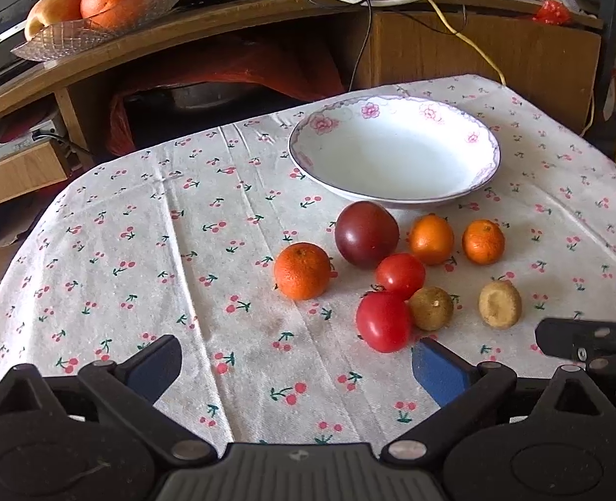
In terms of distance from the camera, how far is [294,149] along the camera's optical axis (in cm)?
29.1

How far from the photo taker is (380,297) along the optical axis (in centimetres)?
19.0

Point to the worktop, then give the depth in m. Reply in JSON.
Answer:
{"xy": [177, 257], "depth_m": 0.253}

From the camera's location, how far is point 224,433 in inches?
6.38

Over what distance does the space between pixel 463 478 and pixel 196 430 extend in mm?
153

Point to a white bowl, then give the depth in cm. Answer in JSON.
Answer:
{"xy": [395, 153], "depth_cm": 32.2}

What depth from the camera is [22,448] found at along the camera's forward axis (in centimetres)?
4.3

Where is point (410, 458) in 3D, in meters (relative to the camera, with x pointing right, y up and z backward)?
(0.018, -0.035, -0.054)

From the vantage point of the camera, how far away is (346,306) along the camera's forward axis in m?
0.21

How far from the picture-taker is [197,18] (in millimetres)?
327

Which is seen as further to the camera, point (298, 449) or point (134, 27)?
point (134, 27)

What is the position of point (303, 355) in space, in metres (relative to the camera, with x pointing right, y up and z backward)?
(-0.002, -0.057, -0.194)

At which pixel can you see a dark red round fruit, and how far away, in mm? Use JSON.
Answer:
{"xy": [366, 234], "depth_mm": 217}

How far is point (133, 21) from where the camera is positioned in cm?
31.4

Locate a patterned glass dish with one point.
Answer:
(98,25)

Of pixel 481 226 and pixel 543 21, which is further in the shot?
pixel 543 21

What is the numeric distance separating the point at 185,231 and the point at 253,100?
0.29 metres

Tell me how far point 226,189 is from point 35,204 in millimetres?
514

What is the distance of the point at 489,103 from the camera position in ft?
1.28

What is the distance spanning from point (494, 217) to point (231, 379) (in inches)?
8.67

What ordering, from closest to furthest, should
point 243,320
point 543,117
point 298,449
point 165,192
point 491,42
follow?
point 298,449
point 243,320
point 165,192
point 543,117
point 491,42
